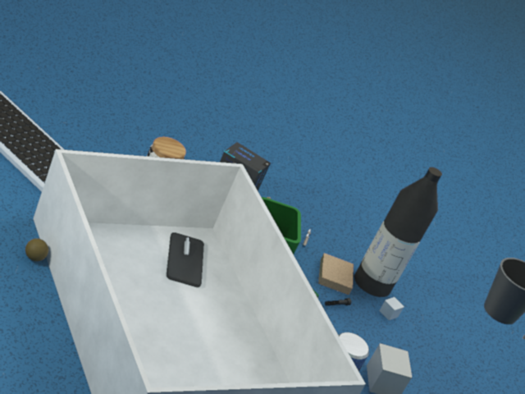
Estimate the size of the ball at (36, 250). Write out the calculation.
Physical size ≈ 4.2 cm
Opposite edges: (36, 238), (36, 261)
Apparent size = 261 − 238 = 23 px
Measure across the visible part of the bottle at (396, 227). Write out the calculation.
Physical size ≈ 8.5 cm
Opposite edges: (384, 220), (419, 240)
Apparent size = √((419 − 384)² + (240 − 220)²) = 40 px
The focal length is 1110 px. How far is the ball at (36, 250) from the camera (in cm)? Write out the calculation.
Depth = focal length × physical size / apparent size = 1110 × 4.2 / 23 = 202.7 cm
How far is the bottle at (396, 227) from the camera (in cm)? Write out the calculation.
Depth = focal length × physical size / apparent size = 1110 × 8.5 / 40 = 235.9 cm
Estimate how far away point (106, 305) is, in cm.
181.7
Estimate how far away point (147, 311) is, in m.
2.062
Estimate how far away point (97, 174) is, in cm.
213.5
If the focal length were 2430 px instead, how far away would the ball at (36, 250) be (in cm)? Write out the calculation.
Depth = focal length × physical size / apparent size = 2430 × 4.2 / 23 = 443.7 cm
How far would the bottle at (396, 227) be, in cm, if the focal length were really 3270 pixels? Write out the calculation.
Depth = focal length × physical size / apparent size = 3270 × 8.5 / 40 = 694.9 cm
